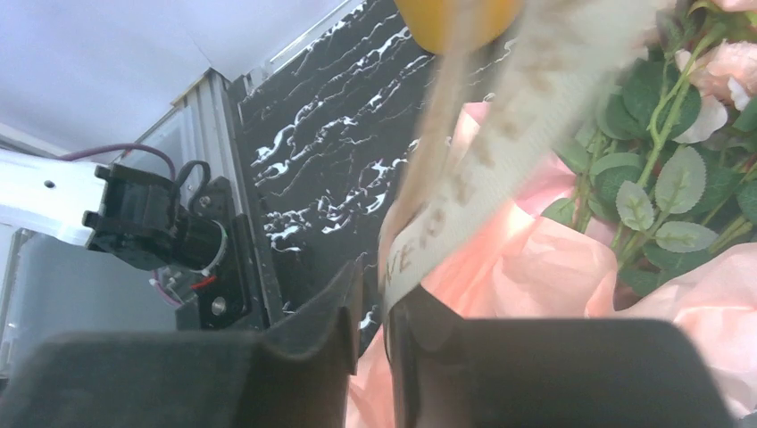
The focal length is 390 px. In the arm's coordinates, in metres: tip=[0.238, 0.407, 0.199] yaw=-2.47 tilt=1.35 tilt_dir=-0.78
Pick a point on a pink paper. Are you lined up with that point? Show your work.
Pink paper: at (532, 269)
Spot straight below the gripper: (485, 332)
Error right in the image ≈ 0.048 m
Error up in the image ≈ 0.020 m
Image right, in the arm's axes = (cos(yaw), sin(yaw)) = (cos(-2.47), sin(-2.47)) = (-0.783, -0.622)
Image up, in the arm's axes = (-sin(yaw), cos(yaw)) = (0.622, -0.783)
Move = error right · image right + error up · image up = 0.048 · (-0.783, -0.622) + 0.020 · (0.622, -0.783) = (-0.025, -0.046) m
Goal = tip + move = (0.238, 0.407) + (-0.025, -0.046) = (0.213, 0.361) m
Distance to move = √((-0.025)² + (-0.046)²) = 0.052 m
Lined up (within 0.02 m)? 0.052 ≥ 0.02, so no
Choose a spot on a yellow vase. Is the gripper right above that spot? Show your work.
Yellow vase: at (429, 31)
Spot straight below the gripper: (485, 332)
Error right in the image ≈ -0.004 m
Error up in the image ≈ 0.273 m
Image right, in the arm's axes = (cos(yaw), sin(yaw)) = (cos(-2.47), sin(-2.47)) = (-0.783, -0.622)
Image up, in the arm's axes = (-sin(yaw), cos(yaw)) = (0.622, -0.783)
Move = error right · image right + error up · image up = -0.004 · (-0.783, -0.622) + 0.273 · (0.622, -0.783) = (0.173, -0.211) m
Goal = tip + move = (0.238, 0.407) + (0.173, -0.211) = (0.411, 0.196) m
Distance to move = √(0.173² + (-0.211)²) = 0.273 m
Lined up (within 0.02 m)? 0.273 ≥ 0.02, so no
